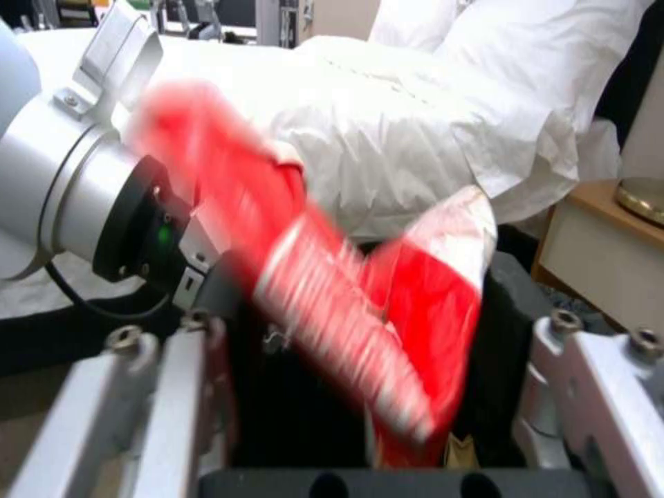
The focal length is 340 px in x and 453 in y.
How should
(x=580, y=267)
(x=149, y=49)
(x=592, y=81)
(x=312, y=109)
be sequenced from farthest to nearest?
1. (x=592, y=81)
2. (x=580, y=267)
3. (x=312, y=109)
4. (x=149, y=49)

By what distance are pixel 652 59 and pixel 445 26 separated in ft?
2.294

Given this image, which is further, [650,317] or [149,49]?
[650,317]

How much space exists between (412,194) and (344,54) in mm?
786

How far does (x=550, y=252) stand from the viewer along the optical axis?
84.6 cm

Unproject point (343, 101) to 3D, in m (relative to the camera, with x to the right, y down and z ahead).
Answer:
(0.023, -0.235, 0.705)

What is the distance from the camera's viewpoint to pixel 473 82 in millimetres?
826

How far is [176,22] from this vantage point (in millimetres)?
4636

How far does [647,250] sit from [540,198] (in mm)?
201

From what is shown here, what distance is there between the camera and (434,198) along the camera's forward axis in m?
0.742

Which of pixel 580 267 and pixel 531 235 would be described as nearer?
pixel 580 267

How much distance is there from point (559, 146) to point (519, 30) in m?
0.461

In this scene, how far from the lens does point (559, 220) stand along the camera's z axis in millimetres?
816

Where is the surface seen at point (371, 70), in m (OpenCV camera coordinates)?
(0.123, -0.431, 1.066)

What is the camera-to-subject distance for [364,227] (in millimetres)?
722

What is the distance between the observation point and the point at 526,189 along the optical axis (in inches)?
29.34

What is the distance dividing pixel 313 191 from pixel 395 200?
0.186m

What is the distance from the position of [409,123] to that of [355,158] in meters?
0.150

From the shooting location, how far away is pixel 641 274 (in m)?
0.672

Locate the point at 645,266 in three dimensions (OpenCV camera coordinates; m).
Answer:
(0.623, 0.024, 0.664)

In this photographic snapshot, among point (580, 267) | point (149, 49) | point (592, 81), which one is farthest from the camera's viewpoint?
point (592, 81)

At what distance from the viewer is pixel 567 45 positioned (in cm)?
92.9

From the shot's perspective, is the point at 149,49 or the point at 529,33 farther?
the point at 529,33
